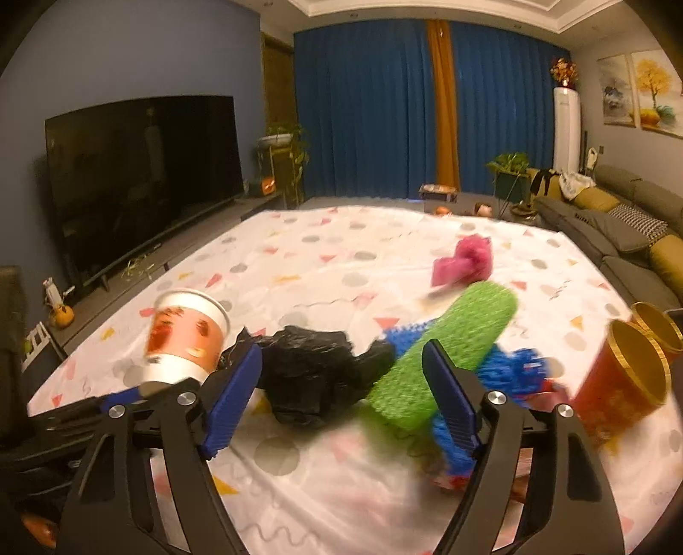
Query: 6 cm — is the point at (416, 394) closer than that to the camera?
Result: No
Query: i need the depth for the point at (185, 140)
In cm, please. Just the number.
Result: 125.9
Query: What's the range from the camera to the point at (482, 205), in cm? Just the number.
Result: 119.4
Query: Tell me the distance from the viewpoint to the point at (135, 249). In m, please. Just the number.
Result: 1.092
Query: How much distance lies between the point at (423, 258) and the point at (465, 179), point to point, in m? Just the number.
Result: 2.941
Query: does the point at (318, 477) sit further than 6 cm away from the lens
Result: Yes
